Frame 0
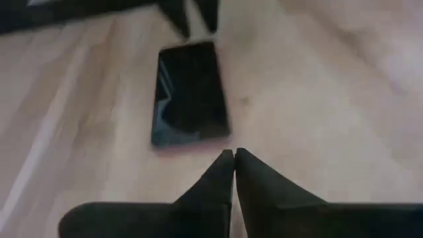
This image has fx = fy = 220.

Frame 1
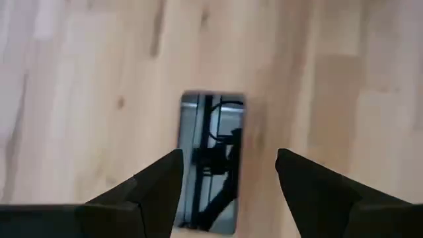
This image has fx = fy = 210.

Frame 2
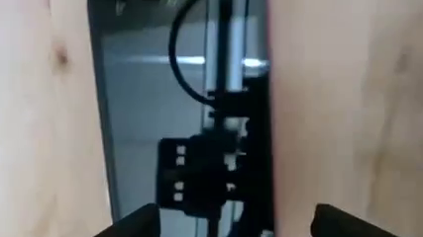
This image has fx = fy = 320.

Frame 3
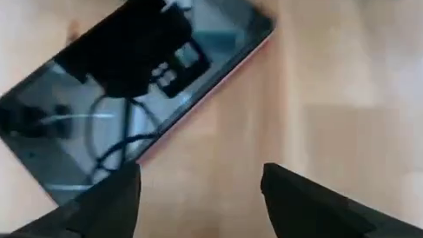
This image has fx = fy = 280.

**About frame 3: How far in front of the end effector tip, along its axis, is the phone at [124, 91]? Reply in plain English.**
Around 51 millimeters forward.

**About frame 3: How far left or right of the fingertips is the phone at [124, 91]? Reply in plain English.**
40 millimeters to the left.

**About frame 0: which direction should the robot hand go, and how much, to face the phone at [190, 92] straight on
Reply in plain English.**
Needs 34 millimeters to the left and 4 millimeters up to point at the phone at [190, 92].

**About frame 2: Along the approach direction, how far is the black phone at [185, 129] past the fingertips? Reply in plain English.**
Estimated 37 millimeters.

